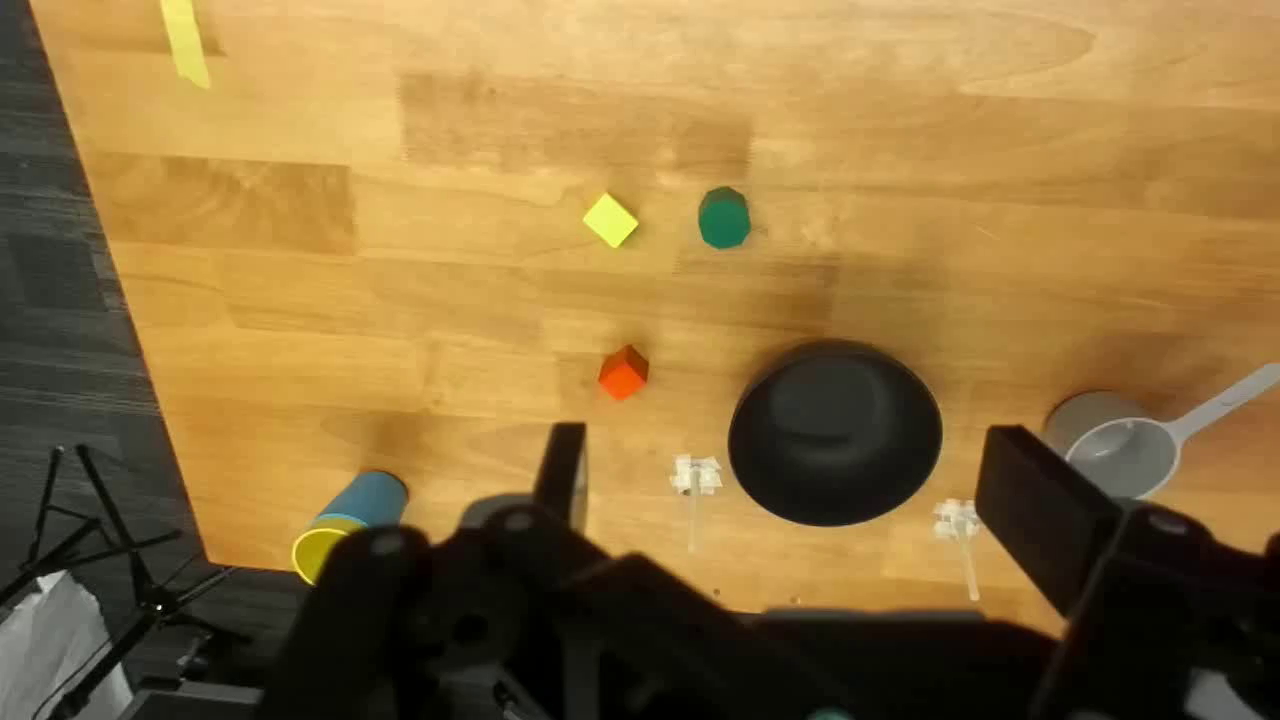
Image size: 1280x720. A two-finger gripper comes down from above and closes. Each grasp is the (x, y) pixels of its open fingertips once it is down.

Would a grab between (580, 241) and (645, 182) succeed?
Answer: Yes

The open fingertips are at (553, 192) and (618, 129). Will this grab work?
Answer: No

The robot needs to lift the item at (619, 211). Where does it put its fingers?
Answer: [[588, 189], [638, 238]]

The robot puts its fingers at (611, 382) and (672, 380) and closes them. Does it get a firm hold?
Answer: No

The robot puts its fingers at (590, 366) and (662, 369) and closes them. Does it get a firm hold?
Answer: Yes

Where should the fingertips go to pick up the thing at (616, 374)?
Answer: [[597, 338], [651, 394]]

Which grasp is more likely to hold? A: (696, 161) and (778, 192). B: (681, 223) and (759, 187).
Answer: B

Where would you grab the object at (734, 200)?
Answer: [[686, 216], [762, 212]]

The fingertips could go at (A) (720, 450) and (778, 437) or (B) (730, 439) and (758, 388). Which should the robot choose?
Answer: A

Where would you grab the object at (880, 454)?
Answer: [[876, 415], [960, 394]]

